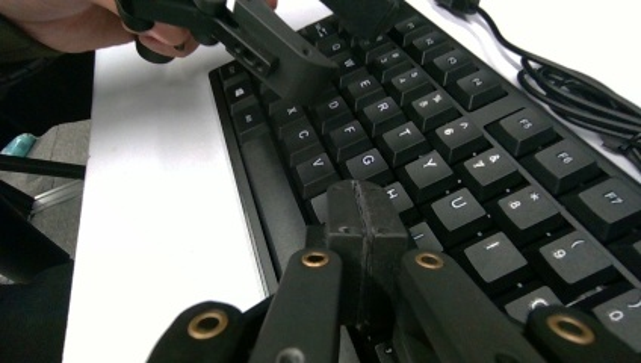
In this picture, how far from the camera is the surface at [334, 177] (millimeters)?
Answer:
135mm.
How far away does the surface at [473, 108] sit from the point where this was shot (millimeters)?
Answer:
139mm.
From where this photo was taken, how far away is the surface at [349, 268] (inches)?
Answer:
2.8in.
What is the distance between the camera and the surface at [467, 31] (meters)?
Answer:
0.197m.
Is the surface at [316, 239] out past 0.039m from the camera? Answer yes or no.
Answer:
Yes.
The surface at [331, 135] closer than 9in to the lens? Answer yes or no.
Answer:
Yes.
